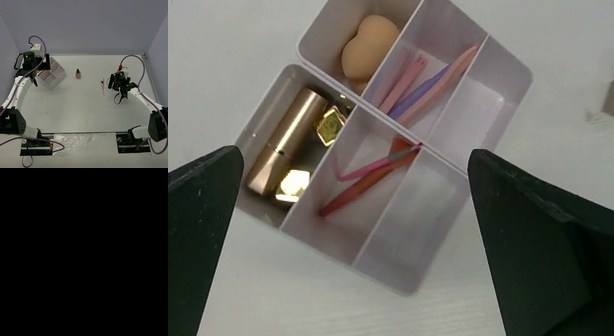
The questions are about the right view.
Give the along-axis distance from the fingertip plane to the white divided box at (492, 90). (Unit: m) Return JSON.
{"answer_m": 0.161}
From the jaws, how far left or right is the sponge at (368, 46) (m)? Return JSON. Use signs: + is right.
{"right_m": 0.004}
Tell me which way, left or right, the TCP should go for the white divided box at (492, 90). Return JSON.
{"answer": "right"}
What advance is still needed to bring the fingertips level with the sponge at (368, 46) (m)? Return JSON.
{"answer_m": 0.148}
